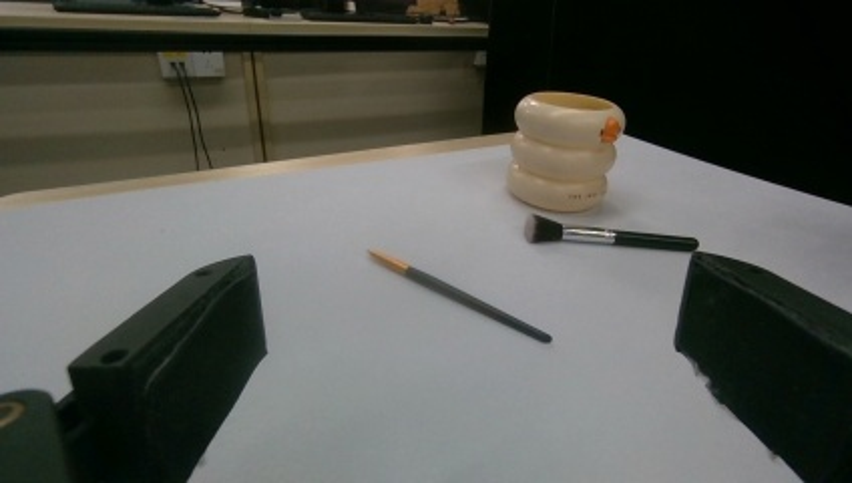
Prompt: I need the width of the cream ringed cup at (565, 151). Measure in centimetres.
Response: 9.9 centimetres.

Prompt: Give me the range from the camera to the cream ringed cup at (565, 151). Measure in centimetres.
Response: 39.7 centimetres.

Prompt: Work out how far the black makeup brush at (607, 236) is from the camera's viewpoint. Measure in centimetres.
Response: 37.4 centimetres.

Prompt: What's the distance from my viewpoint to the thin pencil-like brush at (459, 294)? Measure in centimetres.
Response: 29.5 centimetres.

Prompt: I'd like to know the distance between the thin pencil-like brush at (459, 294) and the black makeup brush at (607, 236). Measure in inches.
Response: 6.3 inches.

